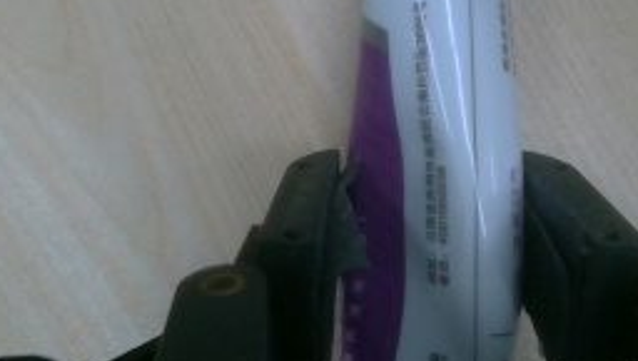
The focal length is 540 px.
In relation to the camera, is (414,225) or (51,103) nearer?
(414,225)

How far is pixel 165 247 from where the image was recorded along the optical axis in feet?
0.408

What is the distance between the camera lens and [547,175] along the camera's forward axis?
8.0 cm

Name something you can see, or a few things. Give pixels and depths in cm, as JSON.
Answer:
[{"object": "toothpaste tube", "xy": [439, 108], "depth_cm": 8.3}]

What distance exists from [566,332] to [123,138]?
3.90 inches

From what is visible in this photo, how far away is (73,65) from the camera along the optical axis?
12.6 cm

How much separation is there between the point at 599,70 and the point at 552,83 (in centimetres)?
1.1

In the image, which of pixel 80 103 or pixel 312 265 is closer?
pixel 312 265

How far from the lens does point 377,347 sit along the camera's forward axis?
0.093 meters

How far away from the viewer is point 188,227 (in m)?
0.124

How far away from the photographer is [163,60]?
12.4 cm

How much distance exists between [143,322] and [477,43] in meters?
0.092

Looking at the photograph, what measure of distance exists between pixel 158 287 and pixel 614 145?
107 millimetres

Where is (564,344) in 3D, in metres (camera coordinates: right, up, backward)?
(0.032, -0.021, -0.068)

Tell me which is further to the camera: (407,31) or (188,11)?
(188,11)

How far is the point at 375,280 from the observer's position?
8.2cm

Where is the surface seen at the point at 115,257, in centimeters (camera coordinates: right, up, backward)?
(-4.4, -1.7, -12.5)

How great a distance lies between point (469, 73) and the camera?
0.272 feet
